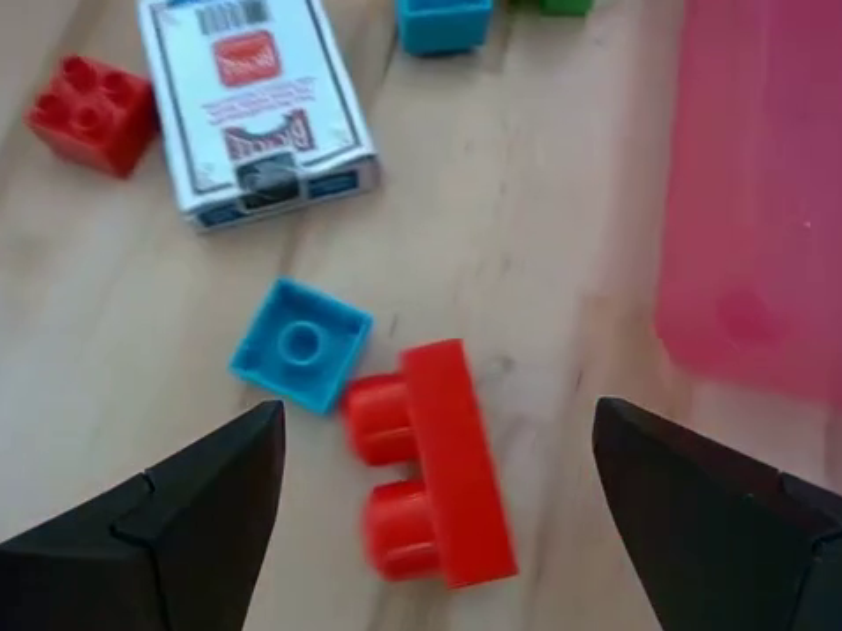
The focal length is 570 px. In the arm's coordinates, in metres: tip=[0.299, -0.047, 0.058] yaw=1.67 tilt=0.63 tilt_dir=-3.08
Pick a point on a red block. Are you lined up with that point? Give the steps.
Red block: at (430, 467)
Spot straight below the gripper: (426, 440)
Offset right in the image ≈ 0.000 m
Offset up in the image ≈ -0.007 m
Image right, in the arm's axes = (cos(yaw), sin(yaw)) = (cos(1.67), sin(1.67)) = (-0.099, 0.995)
Image up, in the arm's axes = (-sin(yaw), cos(yaw)) = (-0.995, -0.099)
Move = offset right × image right + offset up × image up = 0.000 × (-0.099, 0.995) + (-0.007) × (-0.995, -0.099) = (0.007, 0.001) m
New position = tip + move = (0.299, -0.047) + (0.007, 0.001) = (0.306, -0.046) m
Distance to move = √(0.007² + 0.001²) = 0.007 m
Lined up (within 0.02 m)? 0.007 < 0.02, so yes
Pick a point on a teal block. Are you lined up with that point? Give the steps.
Teal block: at (300, 341)
Spot straight below the gripper: (426, 440)
Offset right in the image ≈ -0.037 m
Offset up in the image ≈ 0.031 m
Image right, in the arm's axes = (cos(yaw), sin(yaw)) = (cos(1.67), sin(1.67)) = (-0.099, 0.995)
Image up, in the arm's axes = (-sin(yaw), cos(yaw)) = (-0.995, -0.099)
Move = offset right × image right + offset up × image up = -0.037 × (-0.099, 0.995) + 0.031 × (-0.995, -0.099) = (-0.027, -0.040) m
New position = tip + move = (0.299, -0.047) + (-0.027, -0.040) = (0.272, -0.087) m
Distance to move = √((-0.027)² + (-0.040)²) = 0.048 m
Lined up (within 0.02 m)? 0.048 ≥ 0.02, so no
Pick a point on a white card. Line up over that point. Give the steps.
White card: at (256, 106)
Spot straight below the gripper: (426, 440)
Offset right in the image ≈ -0.056 m
Offset up in the image ≈ 0.113 m
Image right, in the arm's axes = (cos(yaw), sin(yaw)) = (cos(1.67), sin(1.67)) = (-0.099, 0.995)
Image up, in the arm's axes = (-sin(yaw), cos(yaw)) = (-0.995, -0.099)
Move = offset right × image right + offset up × image up = -0.056 × (-0.099, 0.995) + 0.113 × (-0.995, -0.099) = (-0.107, -0.067) m
New position = tip + move = (0.299, -0.047) + (-0.107, -0.067) = (0.192, -0.114) m
Distance to move = √((-0.107)² + (-0.067)²) = 0.126 m
Lined up before moving (within 0.02 m)? 0.126 ≥ 0.02, so no
